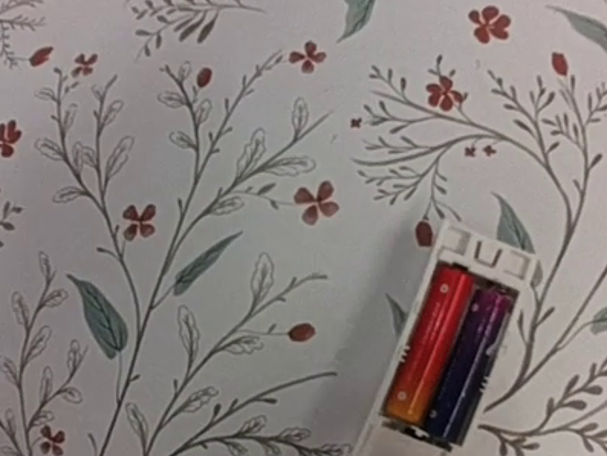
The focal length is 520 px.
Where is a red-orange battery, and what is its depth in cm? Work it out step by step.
Pixel: (453, 285)
Endpoints: (401, 421), (459, 268)
Size in pixels = sqrt((459 - 401)**2 + (421 - 268)**2) = 164 px
Physical size ~ 4.4 cm
Distance from the camera = focal length * physical size / size in pixels = 520 * 4.4 / 164 = 14.0 cm
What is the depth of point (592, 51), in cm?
16.1
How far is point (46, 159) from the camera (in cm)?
18.5
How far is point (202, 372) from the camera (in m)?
0.165
